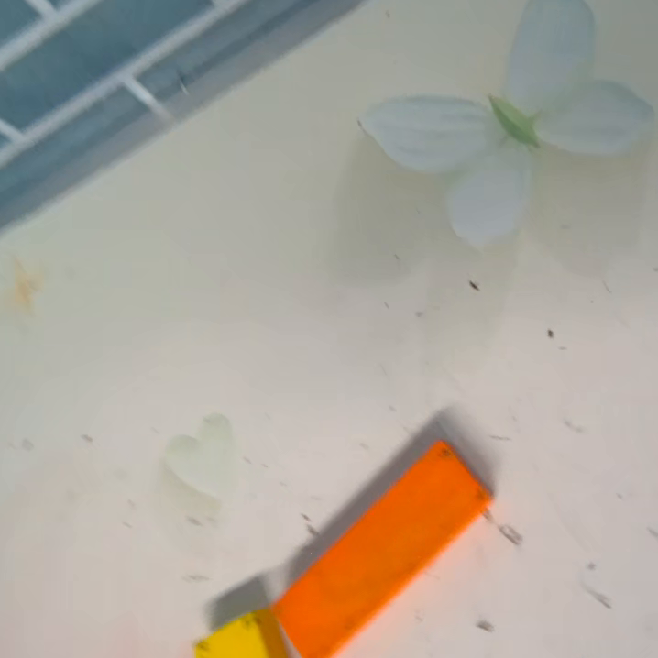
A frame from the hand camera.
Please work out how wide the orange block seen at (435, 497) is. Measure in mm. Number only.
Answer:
28
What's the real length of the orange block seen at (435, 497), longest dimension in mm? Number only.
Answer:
89
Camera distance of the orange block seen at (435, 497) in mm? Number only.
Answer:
226
